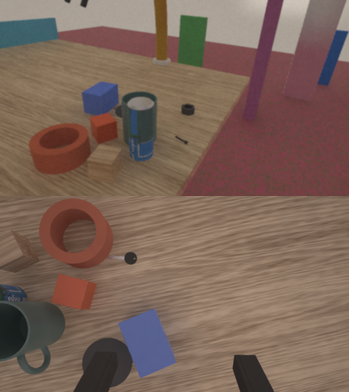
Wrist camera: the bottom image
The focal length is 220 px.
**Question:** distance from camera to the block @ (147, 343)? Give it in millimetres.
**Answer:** 349 mm

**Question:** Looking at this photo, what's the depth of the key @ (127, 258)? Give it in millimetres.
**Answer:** 418 mm

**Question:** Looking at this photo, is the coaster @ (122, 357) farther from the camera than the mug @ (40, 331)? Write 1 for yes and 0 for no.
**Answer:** 1

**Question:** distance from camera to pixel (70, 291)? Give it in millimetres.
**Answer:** 364 mm

